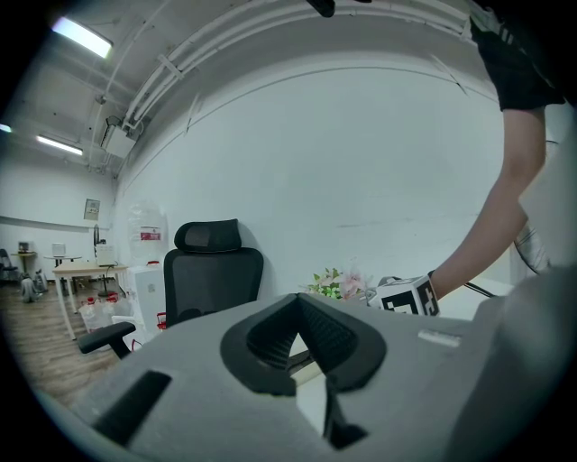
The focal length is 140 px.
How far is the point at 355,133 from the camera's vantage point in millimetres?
534

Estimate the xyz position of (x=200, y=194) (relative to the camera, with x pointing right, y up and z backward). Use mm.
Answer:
(-593, 227, -782)

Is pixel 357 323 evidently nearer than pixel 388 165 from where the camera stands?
Yes

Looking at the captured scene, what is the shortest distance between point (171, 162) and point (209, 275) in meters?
1.221

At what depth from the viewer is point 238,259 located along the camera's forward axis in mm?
580

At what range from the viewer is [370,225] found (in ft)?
1.624

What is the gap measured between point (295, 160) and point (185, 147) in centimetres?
109.5

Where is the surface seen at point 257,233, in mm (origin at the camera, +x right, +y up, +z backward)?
(-161, -20, -636)

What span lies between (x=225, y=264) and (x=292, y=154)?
609mm

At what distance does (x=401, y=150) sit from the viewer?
1.533 feet

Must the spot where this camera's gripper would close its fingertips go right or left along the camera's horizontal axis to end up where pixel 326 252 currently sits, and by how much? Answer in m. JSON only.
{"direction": "right", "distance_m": 0.137}

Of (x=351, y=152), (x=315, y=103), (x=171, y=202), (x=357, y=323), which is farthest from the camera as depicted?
(x=171, y=202)

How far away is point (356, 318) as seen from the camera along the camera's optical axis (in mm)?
67

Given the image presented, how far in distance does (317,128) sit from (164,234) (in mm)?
1351

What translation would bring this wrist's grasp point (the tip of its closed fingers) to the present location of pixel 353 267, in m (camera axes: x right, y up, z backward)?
(0.241, -0.100, -0.392)

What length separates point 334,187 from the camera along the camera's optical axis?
1.802ft

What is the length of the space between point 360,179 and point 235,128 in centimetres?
83.9

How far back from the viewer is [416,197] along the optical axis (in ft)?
1.455

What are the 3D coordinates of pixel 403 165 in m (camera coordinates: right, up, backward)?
(0.492, 0.279, -0.464)

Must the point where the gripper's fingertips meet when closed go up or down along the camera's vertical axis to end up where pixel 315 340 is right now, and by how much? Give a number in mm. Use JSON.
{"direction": "down", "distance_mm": 29}

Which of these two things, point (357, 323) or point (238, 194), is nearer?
point (357, 323)

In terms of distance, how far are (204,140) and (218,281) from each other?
1040mm

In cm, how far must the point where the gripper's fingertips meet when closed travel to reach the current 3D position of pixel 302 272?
46.9

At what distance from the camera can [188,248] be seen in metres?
0.579

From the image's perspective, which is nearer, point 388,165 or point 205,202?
point 388,165

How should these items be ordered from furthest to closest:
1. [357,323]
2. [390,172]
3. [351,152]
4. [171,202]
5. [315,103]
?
[171,202], [315,103], [351,152], [390,172], [357,323]

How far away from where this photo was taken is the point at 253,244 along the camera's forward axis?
2.092ft
